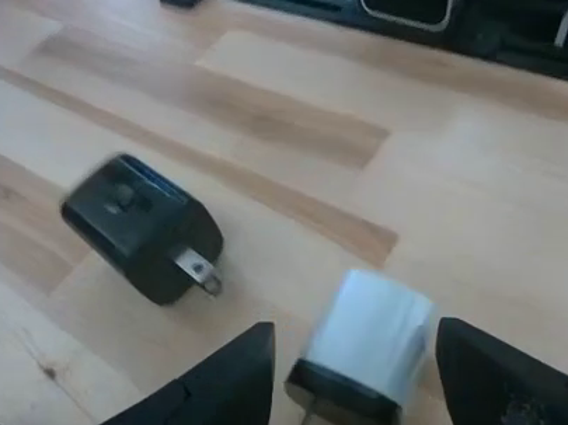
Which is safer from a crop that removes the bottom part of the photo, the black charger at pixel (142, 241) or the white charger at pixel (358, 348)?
The black charger.
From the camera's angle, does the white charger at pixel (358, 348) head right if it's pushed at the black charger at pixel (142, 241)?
No.
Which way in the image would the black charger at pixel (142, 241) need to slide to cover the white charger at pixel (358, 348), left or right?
Right.
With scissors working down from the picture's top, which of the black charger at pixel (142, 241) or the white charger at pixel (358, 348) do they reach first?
The black charger.
